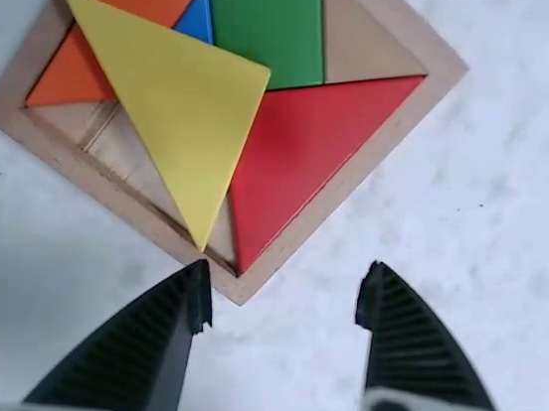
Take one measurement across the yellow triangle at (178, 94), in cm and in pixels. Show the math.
Actual span ~ 4.2 cm
Endpoints: (132, 119), (245, 59)
Span in the image = sqrt((245 - 132)**2 + (119 - 59)**2) = 128 px
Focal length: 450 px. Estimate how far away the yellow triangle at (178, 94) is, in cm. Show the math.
Depth = focal length * actual span / span in the image = 450 * 4.2 / 128 = 14.8 cm
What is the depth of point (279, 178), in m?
0.16
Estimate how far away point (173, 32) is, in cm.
14.2
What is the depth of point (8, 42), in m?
0.16
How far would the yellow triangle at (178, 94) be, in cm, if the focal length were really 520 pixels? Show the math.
Depth = focal length * actual span / span in the image = 520 * 4.2 / 128 = 17.1 cm
